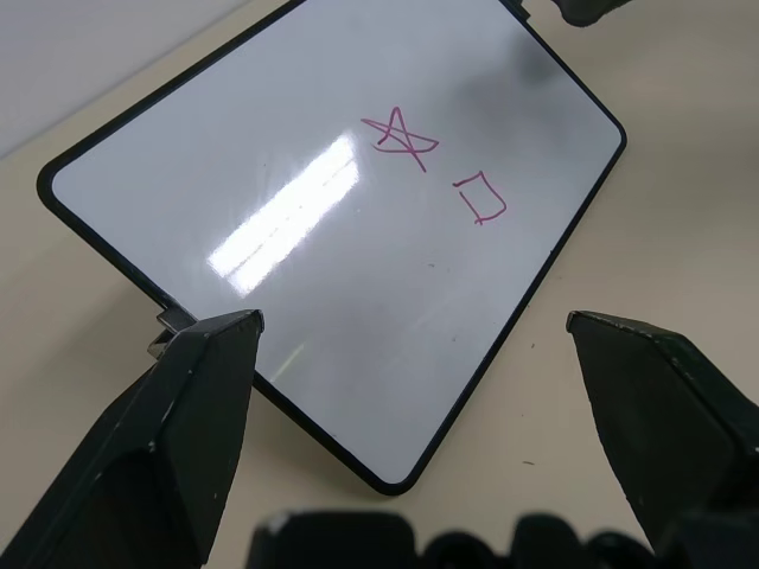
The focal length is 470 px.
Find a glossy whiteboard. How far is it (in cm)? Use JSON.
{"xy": [372, 177], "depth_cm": 22.6}
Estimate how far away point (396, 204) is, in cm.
22.7
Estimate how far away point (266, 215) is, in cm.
20.3
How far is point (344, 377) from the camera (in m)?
0.199
